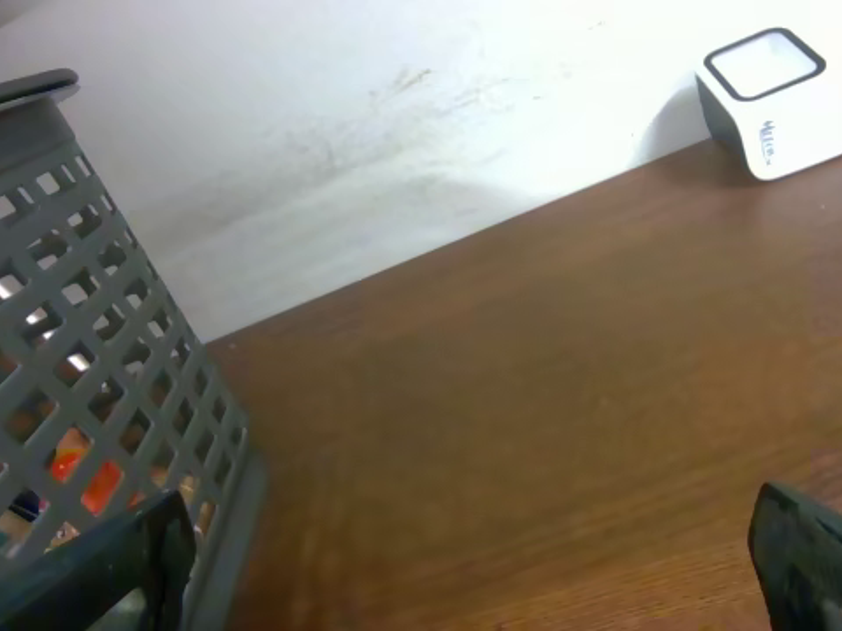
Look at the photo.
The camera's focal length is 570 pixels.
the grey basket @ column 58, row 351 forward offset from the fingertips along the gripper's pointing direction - 18 centimetres
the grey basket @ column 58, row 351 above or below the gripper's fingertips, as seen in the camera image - above
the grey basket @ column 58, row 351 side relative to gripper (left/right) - left
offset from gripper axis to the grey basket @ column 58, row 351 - left: 21 centimetres; down: 7 centimetres
